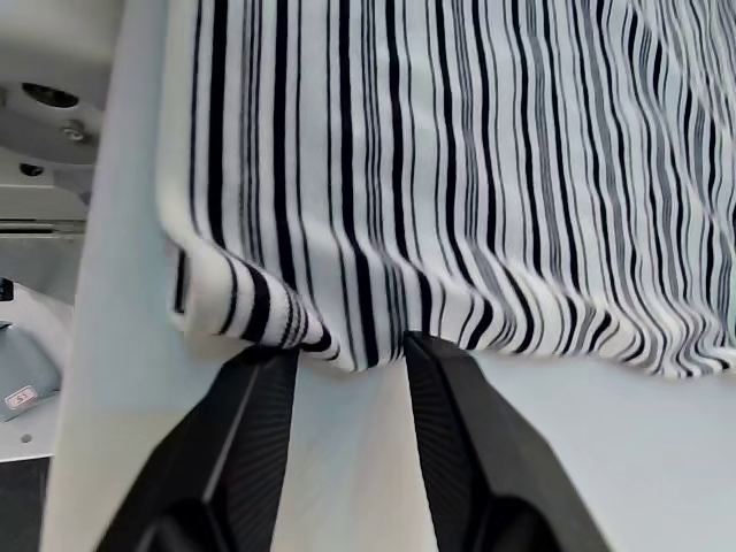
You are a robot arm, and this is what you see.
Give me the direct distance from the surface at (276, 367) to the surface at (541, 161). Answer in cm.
13.7
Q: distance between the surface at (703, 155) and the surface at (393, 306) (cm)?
19.7
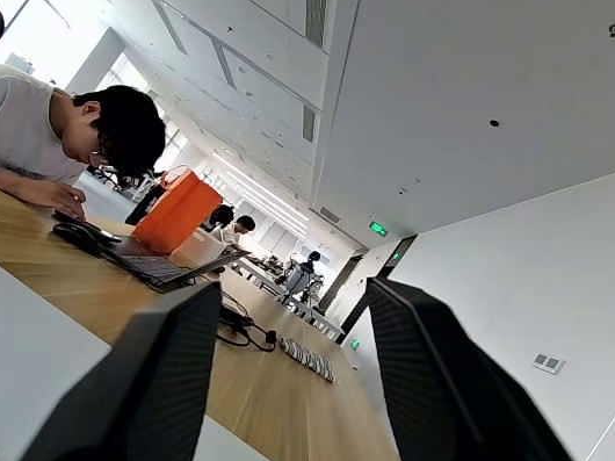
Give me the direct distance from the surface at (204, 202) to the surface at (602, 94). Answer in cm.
168.5
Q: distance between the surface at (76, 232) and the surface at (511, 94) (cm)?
192.6
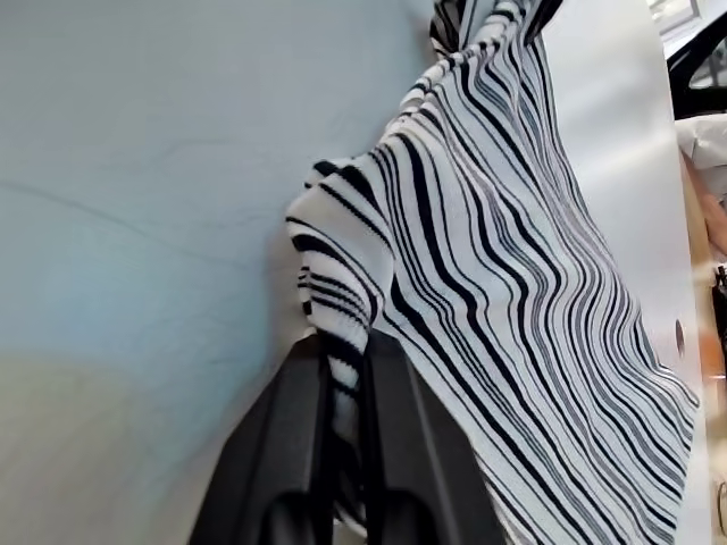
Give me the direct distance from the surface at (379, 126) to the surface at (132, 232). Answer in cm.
8.9
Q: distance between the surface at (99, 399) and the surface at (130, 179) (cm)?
4.9
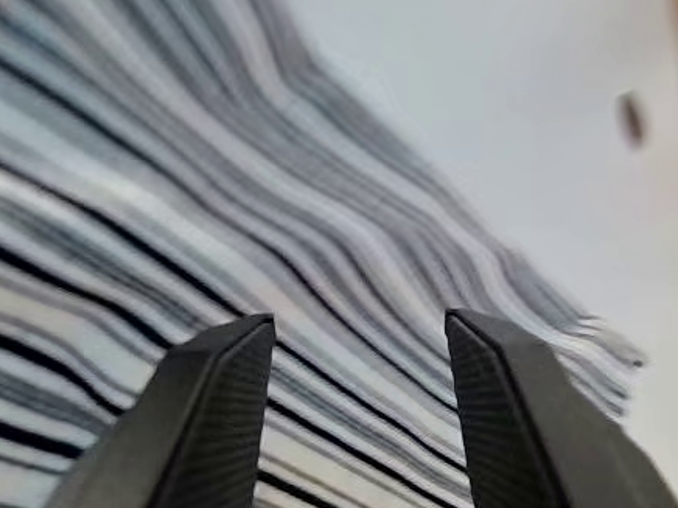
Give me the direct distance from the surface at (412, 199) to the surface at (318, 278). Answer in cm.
6.1
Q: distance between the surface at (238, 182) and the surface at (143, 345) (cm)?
6.1
